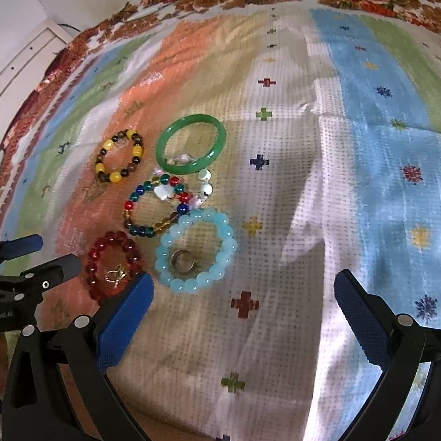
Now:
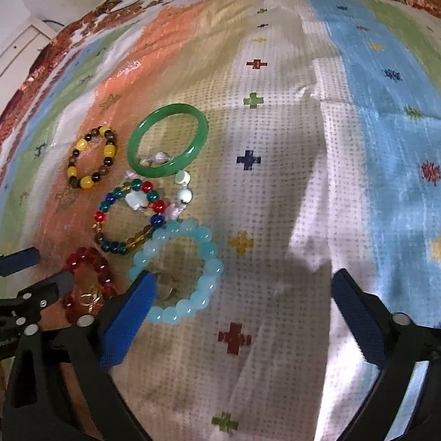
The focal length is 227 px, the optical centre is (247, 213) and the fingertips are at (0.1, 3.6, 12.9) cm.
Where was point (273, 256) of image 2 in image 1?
[277, 236]
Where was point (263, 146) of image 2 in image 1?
[271, 151]
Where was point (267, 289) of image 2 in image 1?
[273, 262]
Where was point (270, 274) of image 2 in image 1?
[275, 250]
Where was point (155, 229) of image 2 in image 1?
[180, 216]
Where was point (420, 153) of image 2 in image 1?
[403, 158]
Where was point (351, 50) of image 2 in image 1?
[348, 70]
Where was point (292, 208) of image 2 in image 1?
[293, 199]
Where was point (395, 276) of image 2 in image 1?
[378, 257]
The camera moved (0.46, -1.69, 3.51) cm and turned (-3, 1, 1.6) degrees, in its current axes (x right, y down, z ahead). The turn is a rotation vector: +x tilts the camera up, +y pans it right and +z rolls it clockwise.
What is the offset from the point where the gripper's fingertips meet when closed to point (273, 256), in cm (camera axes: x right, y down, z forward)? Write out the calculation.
Same point in image 1: (277, 236)
Lens distortion: small
Without the rotation = (277, 236) rotated by (3, -1, -1.6) degrees = (273, 223)
Shift in y = 223 - 256 = -33 px
Pixels from centre = 223 - 213 = 10 px
Depth = (focal length · move down - pixels from centre · move ahead) / shift = (227 · (-1.69) - 10 · 3.51) / (-33) = (-383.63 - 35.1) / (-33) = -418.73 / (-33) = 12.7 cm
Right of the camera = (x - centre x) · depth / focal length = (273 - 247) · 12.7 / 227 = 1.5 cm
Down from the camera = (y - centre y) · depth / focal length = (256 - 213) · 12.7 / 227 = 2.4 cm
From the fingertips = (right, down, depth) - fingertips = (1.5, 2.4, 12.7) - (0.1, 3.6, 12.9) = (1.4, -1.2, -0.2) cm
If I closed now, would that point be between the fingertips? maybe
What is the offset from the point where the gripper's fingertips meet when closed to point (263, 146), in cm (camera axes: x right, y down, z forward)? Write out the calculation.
Same point in image 1: (271, 151)
Lens distortion: small
Without the rotation = (271, 151) rotated by (3, -1, -1.6) degrees = (265, 138)
Shift in y = 138 - 146 = -8 px, too small to triangulate
Estimated depth ≈ 15.5 cm
Right of the camera ≈ 1.2 cm
Down from the camera ≈ -4.7 cm
From the fingertips = (right, down, depth) - fingertips = (1.2, -4.7, 15.5) - (0.1, 3.6, 12.9) = (1.1, -8.3, 2.6) cm
If I closed now, would that point be between the fingertips? no
